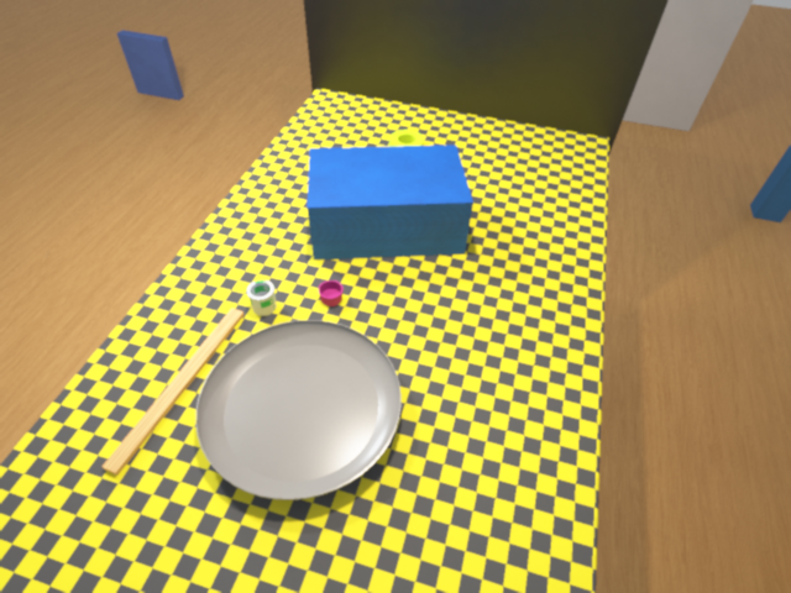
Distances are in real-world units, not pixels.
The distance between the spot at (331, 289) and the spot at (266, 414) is 19.7 centimetres.
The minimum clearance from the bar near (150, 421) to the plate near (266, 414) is 3.0 centimetres.
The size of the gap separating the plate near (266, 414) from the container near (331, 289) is 4.3 centimetres.
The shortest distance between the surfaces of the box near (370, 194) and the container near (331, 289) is 5.8 centimetres.
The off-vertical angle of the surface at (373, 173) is 90 deg.
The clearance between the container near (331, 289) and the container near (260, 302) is 5.5 centimetres.
